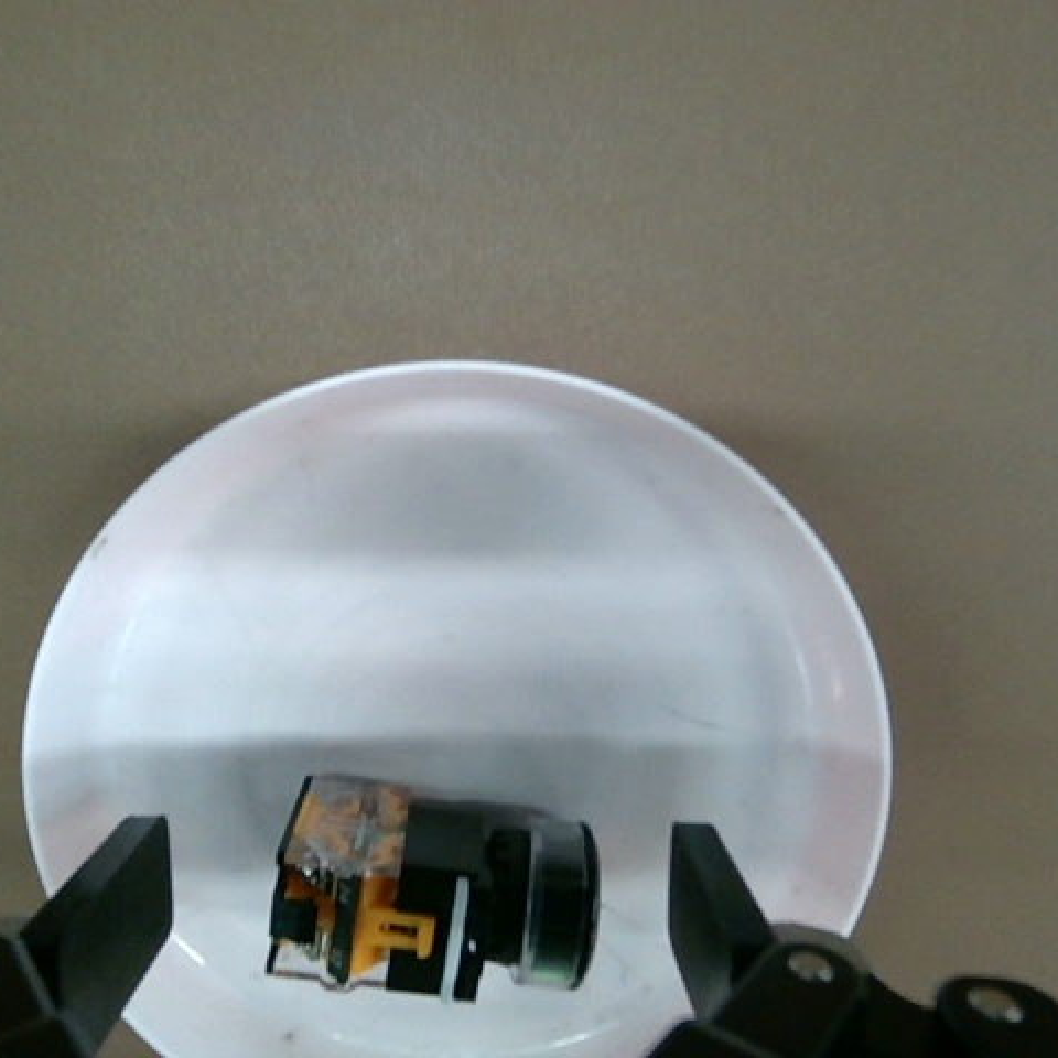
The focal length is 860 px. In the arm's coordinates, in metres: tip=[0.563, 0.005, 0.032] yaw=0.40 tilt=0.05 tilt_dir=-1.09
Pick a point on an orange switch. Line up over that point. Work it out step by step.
Orange switch: at (428, 889)
Where the gripper would land: (435, 763)
Gap right in the image ≈ -0.001 m
Gap up in the image ≈ -0.012 m
Image right, in the arm's axes = (cos(yaw), sin(yaw)) = (cos(0.40), sin(0.40)) = (0.921, 0.389)
Image up, in the arm's axes = (-sin(yaw), cos(yaw)) = (-0.389, 0.921)
Move = gap right * image right + gap up * image up = -0.001 * (0.921, 0.389) + (-0.012) * (-0.389, 0.921) = (0.004, -0.011) m
Target = tip + move = (0.563, 0.005) + (0.004, -0.011) = (0.567, -0.006) m
Distance to move = sqrt(0.004^2 + (-0.011)^2) = 0.012 m
Lined up before the move (within 0.02 m)? 0.012 < 0.02, so yes
